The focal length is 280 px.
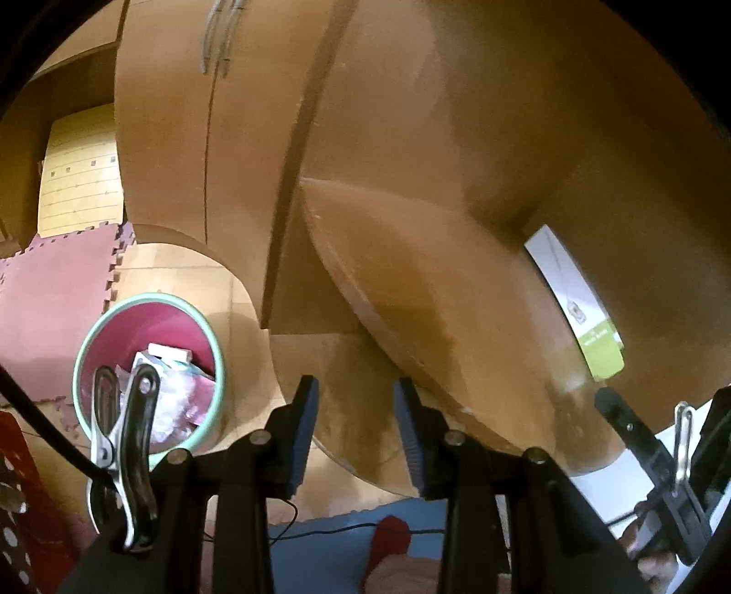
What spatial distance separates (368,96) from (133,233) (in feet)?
2.78

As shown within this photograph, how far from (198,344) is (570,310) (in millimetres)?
574

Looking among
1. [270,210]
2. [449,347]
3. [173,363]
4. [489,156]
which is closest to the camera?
[449,347]

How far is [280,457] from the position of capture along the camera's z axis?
7.3cm

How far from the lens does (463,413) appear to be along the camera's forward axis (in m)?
0.18

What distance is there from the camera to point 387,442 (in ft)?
1.51

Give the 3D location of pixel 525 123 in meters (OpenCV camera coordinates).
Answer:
(0.198, -0.217, 0.223)

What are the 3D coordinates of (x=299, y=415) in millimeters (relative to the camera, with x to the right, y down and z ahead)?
(-20, 37, 92)

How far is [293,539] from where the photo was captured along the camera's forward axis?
1.275 feet

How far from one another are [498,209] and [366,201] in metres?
0.21

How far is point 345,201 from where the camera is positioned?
254mm

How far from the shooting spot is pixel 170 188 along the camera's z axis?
48.5 cm

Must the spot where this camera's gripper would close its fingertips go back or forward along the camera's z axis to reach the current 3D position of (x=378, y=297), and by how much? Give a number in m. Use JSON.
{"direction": "forward", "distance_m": 0.070}

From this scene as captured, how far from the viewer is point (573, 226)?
301 millimetres

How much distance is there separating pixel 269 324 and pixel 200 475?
0.45 m

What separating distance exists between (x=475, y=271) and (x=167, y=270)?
74.2cm

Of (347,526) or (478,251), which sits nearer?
(478,251)

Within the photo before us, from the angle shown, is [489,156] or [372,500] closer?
[489,156]

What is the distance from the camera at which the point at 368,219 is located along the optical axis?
9.77 inches

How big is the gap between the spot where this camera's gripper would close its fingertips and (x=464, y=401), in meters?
0.10

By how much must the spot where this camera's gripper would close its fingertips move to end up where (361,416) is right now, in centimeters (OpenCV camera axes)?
(1.1, 15.7, 34.5)

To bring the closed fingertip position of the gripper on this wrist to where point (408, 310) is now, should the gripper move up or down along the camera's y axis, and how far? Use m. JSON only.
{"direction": "up", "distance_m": 0.034}

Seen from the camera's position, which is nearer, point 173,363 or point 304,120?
point 304,120

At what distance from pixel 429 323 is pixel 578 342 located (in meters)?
0.27

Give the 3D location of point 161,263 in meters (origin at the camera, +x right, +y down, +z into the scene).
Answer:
(-0.546, -0.129, 0.639)

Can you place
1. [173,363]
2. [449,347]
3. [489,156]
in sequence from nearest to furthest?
1. [449,347]
2. [489,156]
3. [173,363]

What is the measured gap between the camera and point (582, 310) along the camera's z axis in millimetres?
285
